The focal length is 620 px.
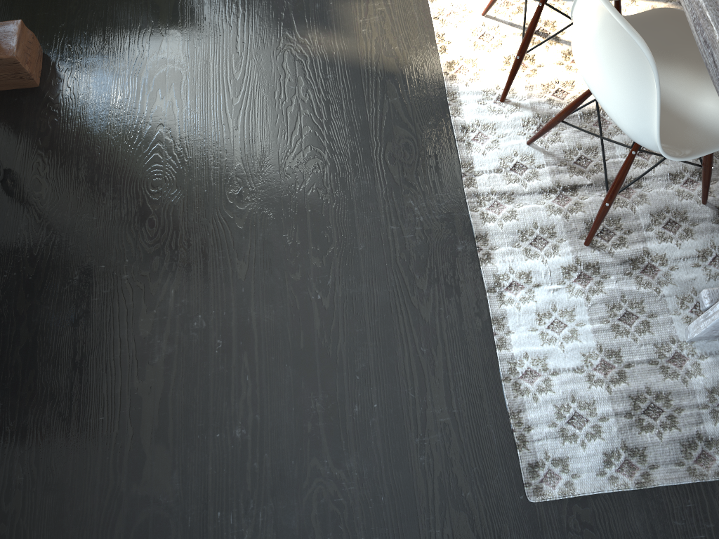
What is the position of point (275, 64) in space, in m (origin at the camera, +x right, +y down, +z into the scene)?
(-0.30, -0.73, 2.21)

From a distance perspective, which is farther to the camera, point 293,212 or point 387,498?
point 293,212

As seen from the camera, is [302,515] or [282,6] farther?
[282,6]

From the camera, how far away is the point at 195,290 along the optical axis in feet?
6.15

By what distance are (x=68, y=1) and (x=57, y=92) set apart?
17.7 inches

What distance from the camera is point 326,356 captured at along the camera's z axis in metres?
1.76

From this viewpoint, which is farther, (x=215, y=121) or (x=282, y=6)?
(x=282, y=6)

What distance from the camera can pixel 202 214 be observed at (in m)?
1.98

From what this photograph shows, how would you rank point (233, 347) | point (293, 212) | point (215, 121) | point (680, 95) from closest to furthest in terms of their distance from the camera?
1. point (680, 95)
2. point (233, 347)
3. point (293, 212)
4. point (215, 121)

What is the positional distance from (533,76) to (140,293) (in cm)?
146

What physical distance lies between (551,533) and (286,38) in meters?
1.81

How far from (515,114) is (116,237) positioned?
4.41ft

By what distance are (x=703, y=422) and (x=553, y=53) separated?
4.19 feet

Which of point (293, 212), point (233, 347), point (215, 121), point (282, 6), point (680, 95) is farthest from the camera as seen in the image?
point (282, 6)

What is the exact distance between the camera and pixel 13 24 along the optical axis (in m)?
2.16

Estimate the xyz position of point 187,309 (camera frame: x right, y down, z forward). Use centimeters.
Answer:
(-51, 12, 185)

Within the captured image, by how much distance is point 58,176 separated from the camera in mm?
2074

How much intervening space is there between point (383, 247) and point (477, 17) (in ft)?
3.19

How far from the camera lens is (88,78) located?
224cm

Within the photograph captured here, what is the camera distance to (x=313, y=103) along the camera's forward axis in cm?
213

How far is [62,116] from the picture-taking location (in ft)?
7.14

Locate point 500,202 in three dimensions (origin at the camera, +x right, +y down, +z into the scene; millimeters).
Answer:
(434, -207, 1921)

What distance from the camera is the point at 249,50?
225 cm
